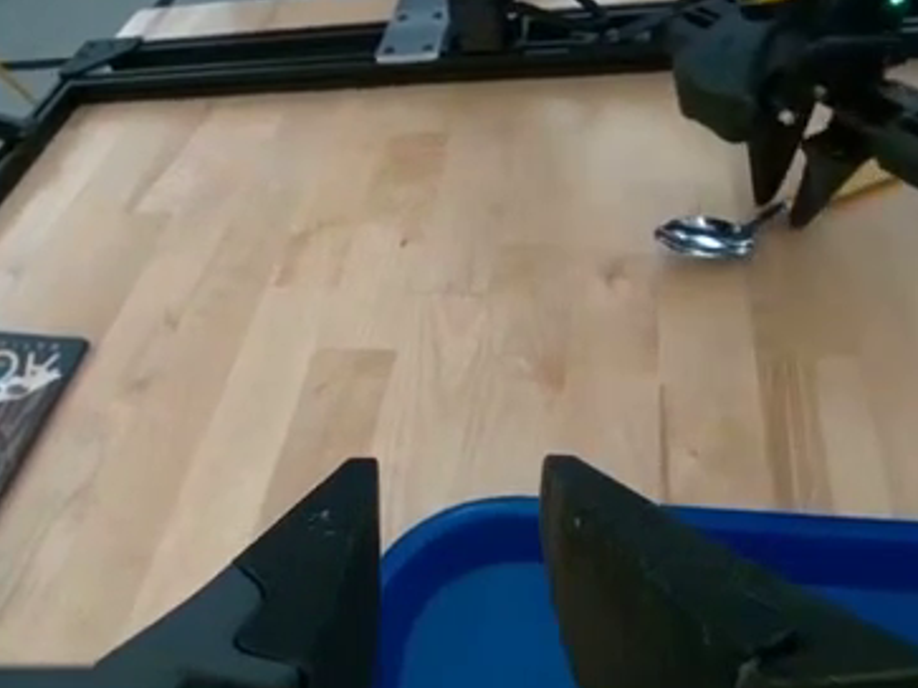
Say the robot moves its gripper 590 millimeters forward in the direction it's pointing. Would the fingertips end up past where they'd be level with the spoon at (699, 236)?
[A] No [B] Yes
B
Give the sideways direction in the photo in which the spoon at (699, 236) must be moved to align with the gripper.
[A] left [B] right
A
